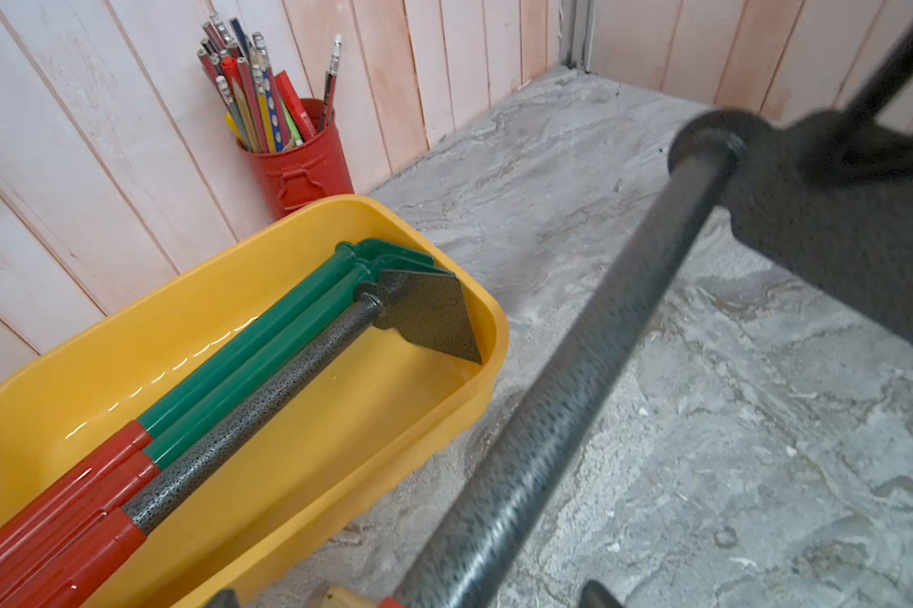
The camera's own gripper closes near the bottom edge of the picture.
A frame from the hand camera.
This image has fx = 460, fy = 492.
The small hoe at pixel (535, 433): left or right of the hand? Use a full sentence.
Relative to the end effector, the small hoe at pixel (535, 433) falls on the right.

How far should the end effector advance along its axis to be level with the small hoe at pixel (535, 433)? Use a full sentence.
The approach-axis offset between the TCP and the small hoe at pixel (535, 433) is 4.4 cm.

